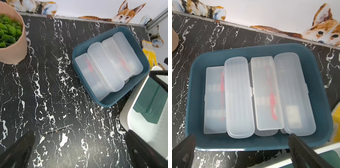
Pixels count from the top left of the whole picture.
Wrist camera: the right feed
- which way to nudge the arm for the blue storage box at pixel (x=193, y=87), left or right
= left
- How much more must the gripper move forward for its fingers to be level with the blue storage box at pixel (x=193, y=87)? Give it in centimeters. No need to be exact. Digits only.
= 17
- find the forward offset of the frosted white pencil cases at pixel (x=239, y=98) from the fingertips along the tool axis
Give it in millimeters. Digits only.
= 162
